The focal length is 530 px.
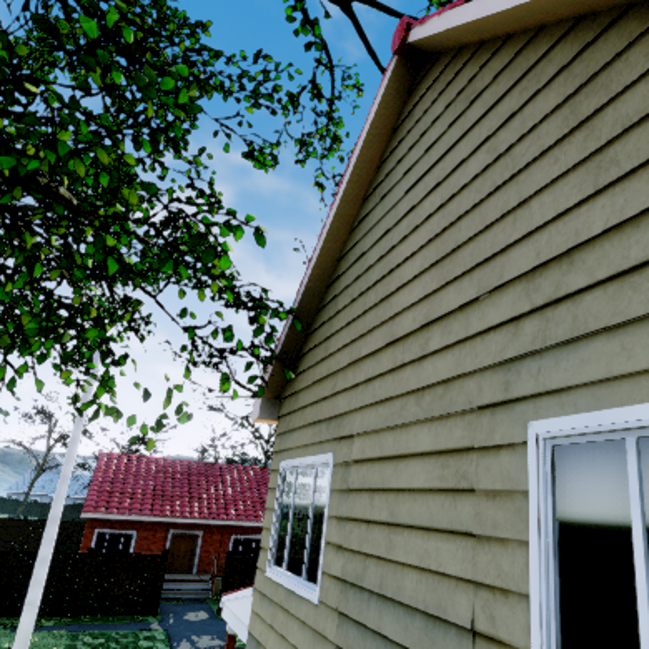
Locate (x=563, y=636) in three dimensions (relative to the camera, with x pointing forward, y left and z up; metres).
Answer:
(2.35, -1.12, -1.45)

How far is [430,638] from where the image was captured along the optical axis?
326 centimetres

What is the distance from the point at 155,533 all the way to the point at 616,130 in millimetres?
32406

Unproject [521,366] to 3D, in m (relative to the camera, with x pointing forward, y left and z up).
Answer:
(2.95, -1.15, -0.24)

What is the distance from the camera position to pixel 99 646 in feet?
64.5

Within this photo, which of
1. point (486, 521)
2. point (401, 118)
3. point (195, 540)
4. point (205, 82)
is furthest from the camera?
point (195, 540)

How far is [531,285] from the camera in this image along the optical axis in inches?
118

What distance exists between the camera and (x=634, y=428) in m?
2.15

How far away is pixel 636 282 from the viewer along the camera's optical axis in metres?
2.28

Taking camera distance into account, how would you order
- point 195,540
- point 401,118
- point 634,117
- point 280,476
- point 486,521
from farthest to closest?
point 195,540 → point 280,476 → point 401,118 → point 486,521 → point 634,117

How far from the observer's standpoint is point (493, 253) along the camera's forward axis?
3428mm

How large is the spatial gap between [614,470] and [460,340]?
1527 millimetres

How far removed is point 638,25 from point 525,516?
8.64 feet

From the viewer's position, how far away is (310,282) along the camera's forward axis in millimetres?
6912

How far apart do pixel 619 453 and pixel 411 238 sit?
9.51 ft

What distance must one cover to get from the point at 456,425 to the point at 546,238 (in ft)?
4.40

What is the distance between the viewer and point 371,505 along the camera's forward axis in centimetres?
443

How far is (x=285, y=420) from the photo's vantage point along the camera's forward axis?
7.57 m

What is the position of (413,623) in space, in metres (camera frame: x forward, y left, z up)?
(3.48, -0.60, -1.97)

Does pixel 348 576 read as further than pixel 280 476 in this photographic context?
No

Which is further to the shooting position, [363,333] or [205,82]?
[205,82]

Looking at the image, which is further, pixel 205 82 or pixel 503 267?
pixel 205 82

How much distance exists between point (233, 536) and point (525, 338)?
3190 cm
